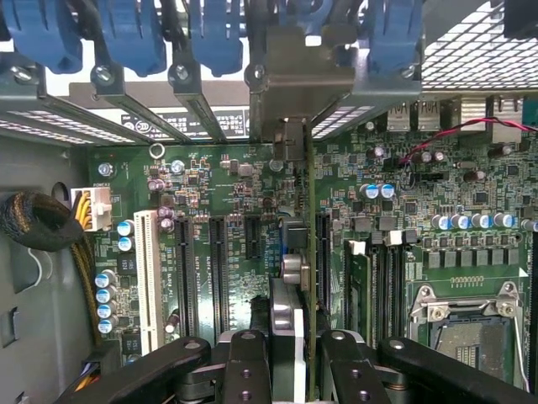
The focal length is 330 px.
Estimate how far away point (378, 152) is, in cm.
18.9
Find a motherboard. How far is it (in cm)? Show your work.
Position in the image: (424, 241)
Endpoints: (94, 236), (532, 260)
Size in pixels = √((532 − 94)² + (260 − 236)²) = 439 px
Actual size ≈ 27.4 cm
Distance from the camera = focal length × actual size ÷ size in pixels = 330 × 27.4 ÷ 439 = 20.6 cm
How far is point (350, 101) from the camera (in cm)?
9.8
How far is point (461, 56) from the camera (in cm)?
12.0
